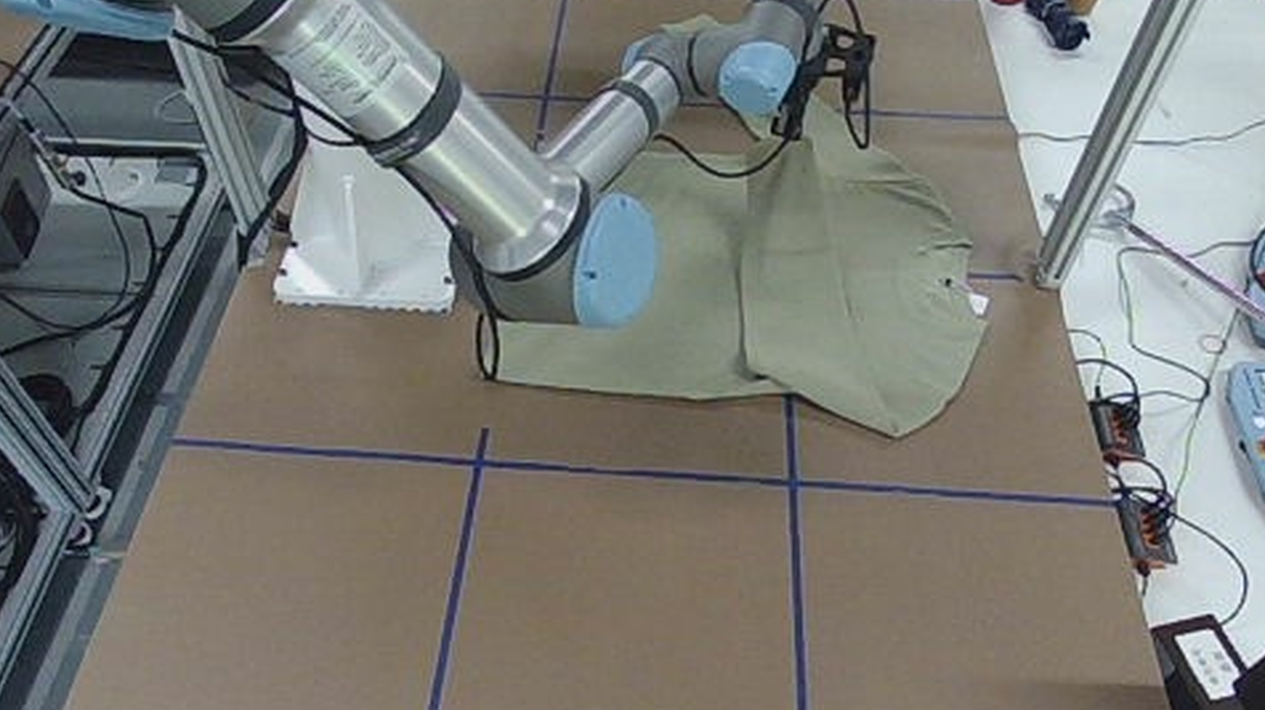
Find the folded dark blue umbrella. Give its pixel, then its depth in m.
(1045, 1), 2.031 m
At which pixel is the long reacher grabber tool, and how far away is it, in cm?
(1120, 214), 168.1 cm
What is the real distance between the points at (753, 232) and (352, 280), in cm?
59.0
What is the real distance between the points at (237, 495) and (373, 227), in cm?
43.0
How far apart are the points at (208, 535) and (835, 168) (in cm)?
111.4
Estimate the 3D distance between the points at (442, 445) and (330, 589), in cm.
23.8
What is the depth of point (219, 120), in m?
1.295
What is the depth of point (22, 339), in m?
2.355
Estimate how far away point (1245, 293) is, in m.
1.542
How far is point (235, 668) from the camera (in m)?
1.088
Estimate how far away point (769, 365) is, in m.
1.322
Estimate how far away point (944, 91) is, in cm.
172.5
